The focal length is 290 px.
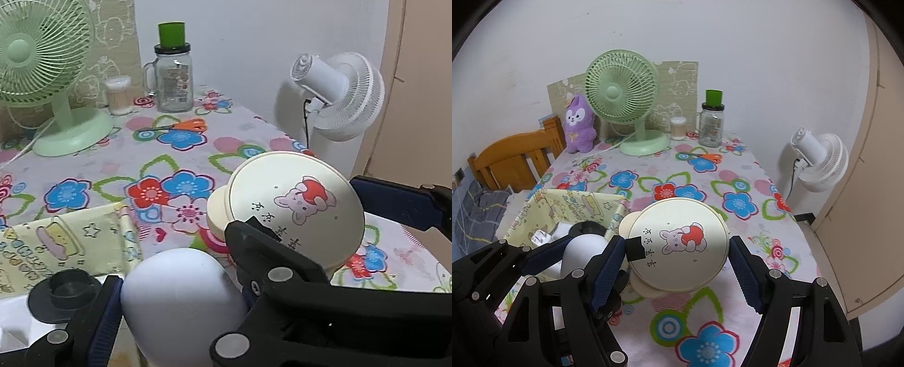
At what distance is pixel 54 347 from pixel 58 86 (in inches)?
16.65

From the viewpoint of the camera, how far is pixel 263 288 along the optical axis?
7.7 centimetres

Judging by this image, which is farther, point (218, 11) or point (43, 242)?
point (218, 11)

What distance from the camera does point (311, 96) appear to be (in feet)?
2.58

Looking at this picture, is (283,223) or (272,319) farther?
(283,223)

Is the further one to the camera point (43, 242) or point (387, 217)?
point (43, 242)

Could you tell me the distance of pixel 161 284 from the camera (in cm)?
10.0

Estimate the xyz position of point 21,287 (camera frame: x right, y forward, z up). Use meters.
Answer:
(-0.197, 0.211, -0.100)

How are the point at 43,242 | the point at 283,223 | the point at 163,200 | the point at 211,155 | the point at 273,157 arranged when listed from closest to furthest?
the point at 283,223
the point at 273,157
the point at 43,242
the point at 163,200
the point at 211,155

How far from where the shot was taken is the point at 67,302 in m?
0.19

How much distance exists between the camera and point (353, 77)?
29.01 inches

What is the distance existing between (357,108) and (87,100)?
0.69 m

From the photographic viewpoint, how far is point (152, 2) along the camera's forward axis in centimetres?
54.1

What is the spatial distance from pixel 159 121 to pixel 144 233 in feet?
0.95

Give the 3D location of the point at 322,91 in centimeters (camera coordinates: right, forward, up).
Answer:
(28.1, 75.5, 26.2)

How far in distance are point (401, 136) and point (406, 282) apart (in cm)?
107.0

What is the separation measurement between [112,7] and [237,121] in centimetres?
37.1

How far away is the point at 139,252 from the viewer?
186mm

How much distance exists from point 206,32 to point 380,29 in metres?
0.86

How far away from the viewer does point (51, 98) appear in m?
0.38

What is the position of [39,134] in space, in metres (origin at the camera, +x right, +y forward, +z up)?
(-0.364, 0.472, 0.107)

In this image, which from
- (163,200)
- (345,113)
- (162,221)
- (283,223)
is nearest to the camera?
(283,223)

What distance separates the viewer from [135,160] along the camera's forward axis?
43.8 cm
